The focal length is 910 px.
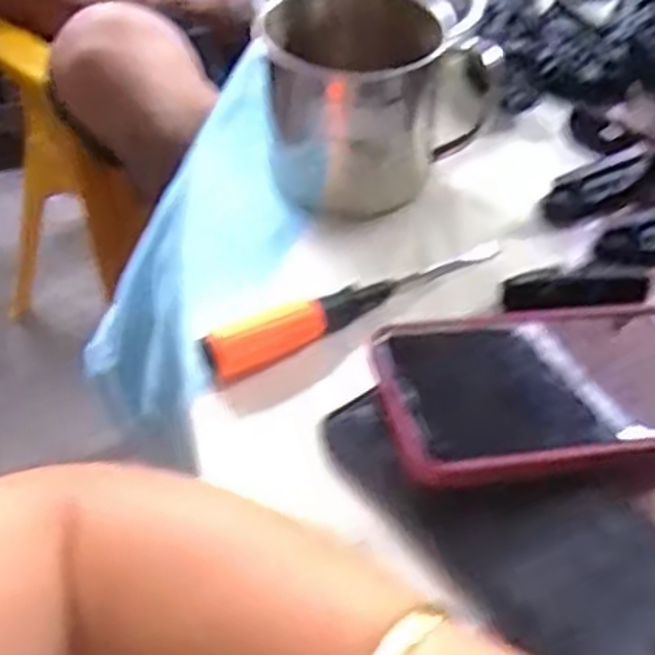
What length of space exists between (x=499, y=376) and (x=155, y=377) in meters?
0.23

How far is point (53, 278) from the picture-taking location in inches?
60.46

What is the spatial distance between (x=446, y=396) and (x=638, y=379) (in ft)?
0.29

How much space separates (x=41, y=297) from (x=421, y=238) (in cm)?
116.5

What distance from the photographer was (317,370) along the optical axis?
0.41 m

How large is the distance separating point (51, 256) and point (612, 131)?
48.97 inches

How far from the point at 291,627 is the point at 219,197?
0.29 m

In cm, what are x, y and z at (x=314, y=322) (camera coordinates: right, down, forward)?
(-0.6, -0.3, 41.1)

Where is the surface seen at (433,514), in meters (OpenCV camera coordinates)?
(0.041, 0.072, 0.357)

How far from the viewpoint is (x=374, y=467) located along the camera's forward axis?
14.49 inches

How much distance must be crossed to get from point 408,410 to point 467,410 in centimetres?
3.9

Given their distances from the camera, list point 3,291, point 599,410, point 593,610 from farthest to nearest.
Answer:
point 3,291 → point 599,410 → point 593,610

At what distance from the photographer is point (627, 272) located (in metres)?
0.43

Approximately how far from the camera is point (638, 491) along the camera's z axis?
1.193ft

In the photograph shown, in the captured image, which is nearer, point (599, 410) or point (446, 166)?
point (599, 410)

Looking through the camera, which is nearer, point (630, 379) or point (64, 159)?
point (630, 379)

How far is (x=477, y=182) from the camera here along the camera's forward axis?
0.50 m

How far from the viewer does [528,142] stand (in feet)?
1.72

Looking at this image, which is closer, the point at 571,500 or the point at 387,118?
the point at 571,500

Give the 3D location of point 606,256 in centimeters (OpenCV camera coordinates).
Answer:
(13.3, -3.4, 43.5)

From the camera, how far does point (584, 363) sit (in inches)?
15.64

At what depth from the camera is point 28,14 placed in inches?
42.61

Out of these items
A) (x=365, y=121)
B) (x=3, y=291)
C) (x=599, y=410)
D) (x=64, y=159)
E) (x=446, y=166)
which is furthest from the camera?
(x=3, y=291)
